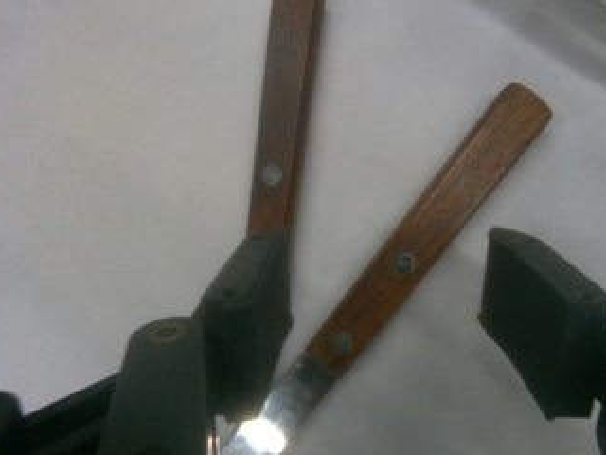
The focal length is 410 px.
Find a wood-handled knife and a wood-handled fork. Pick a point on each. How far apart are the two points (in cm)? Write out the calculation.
Wood-handled knife: at (423, 237), depth ≈ 11.7 cm
Wood-handled fork: at (281, 124), depth ≈ 12.4 cm
Offset across the image ≈ 5.4 cm
Depth offset = 12.4 - 11.7 = 0.7 cm
Straight-line distance = sqrt(offset across the image^2 + depth offset^2) = sqrt(5.4^2 + 0.7^2) = 5.4 cm
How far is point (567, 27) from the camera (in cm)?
12.7
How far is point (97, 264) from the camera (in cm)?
13.7
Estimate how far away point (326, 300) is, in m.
0.127
